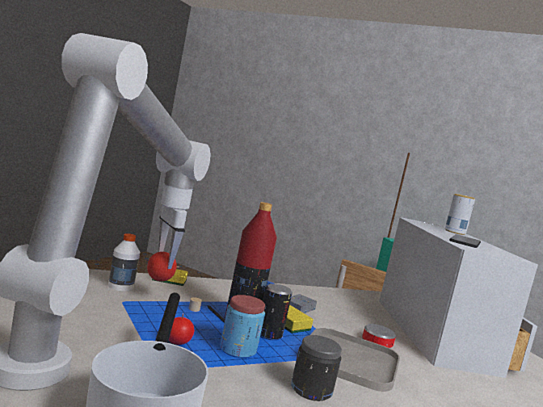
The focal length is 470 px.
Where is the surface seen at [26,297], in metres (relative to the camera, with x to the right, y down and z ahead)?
(-0.381, 0.147, 0.742)

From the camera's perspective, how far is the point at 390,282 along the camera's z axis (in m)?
1.555

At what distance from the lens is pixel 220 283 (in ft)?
4.810

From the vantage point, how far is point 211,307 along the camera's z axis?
1.234 metres

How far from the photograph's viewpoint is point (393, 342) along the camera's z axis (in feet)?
4.012

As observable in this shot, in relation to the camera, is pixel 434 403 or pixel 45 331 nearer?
pixel 45 331

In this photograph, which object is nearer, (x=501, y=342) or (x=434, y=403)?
(x=434, y=403)

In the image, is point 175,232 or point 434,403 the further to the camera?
point 175,232

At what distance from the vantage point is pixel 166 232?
123.6cm

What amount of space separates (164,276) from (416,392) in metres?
0.649

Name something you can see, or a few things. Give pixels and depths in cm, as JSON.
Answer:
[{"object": "jar", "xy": [242, 326], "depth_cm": 98.4}, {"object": "bottle", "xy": [254, 256], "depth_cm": 113.4}, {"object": "can", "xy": [379, 335], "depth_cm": 120.4}, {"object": "phone", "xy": [465, 241], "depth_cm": 124.7}]

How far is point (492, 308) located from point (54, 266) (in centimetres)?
99.4

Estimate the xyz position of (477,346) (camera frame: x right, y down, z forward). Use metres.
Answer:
(0.522, 0.363, 1.163)

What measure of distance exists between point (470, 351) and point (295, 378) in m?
0.527

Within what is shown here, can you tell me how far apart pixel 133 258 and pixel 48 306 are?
1.673 ft

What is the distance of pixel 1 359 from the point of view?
29.93 inches

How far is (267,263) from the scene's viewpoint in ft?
3.783

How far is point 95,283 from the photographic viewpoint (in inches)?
49.52
